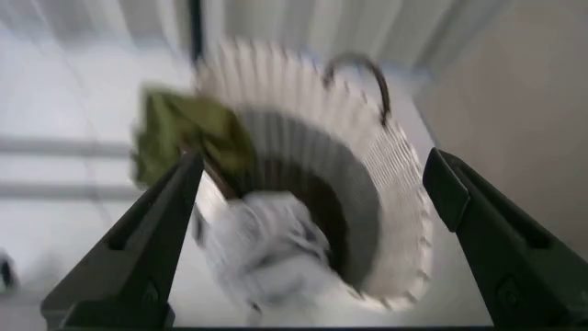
Q1. From where this photo was taken, how far away is point (x=550, y=63) in millimetres? Digits only.
A1. 794

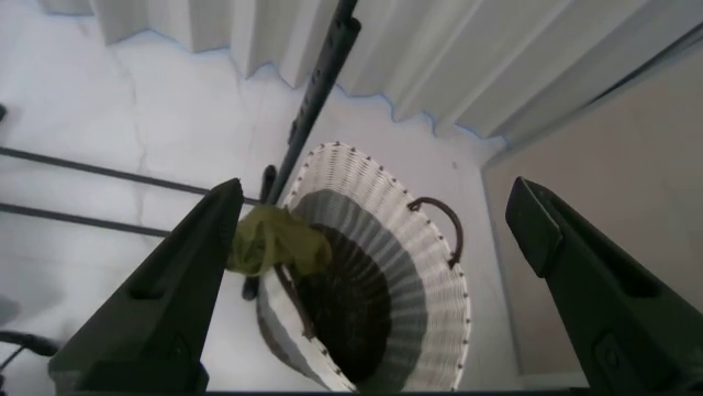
Q2. From where this photo was taken, how far away is point (x=140, y=147) in millimetres? Digits only.
A2. 1004

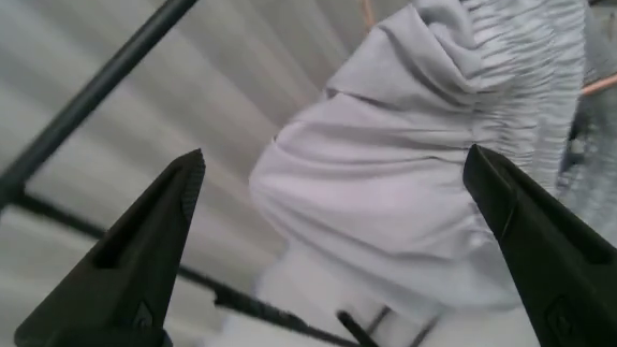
Q3. From where this photo was taken, how far away is point (x=215, y=86) in millimetres? Digits only.
A3. 1081

